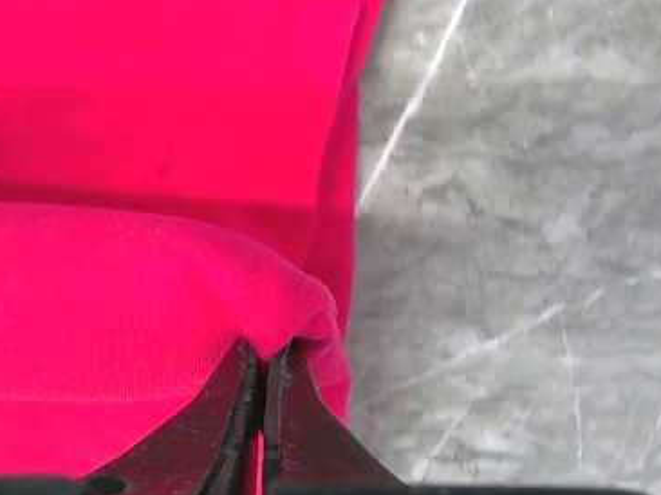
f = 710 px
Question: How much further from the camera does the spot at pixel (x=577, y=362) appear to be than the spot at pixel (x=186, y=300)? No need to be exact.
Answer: 0.13 m

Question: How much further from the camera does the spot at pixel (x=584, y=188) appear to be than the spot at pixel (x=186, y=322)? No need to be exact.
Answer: 0.11 m

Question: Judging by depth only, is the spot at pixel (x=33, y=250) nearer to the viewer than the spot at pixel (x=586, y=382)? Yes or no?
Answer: yes

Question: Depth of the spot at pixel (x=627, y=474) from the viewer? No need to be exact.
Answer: 0.28 m

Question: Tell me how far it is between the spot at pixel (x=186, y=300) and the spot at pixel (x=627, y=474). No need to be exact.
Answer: 0.21 m

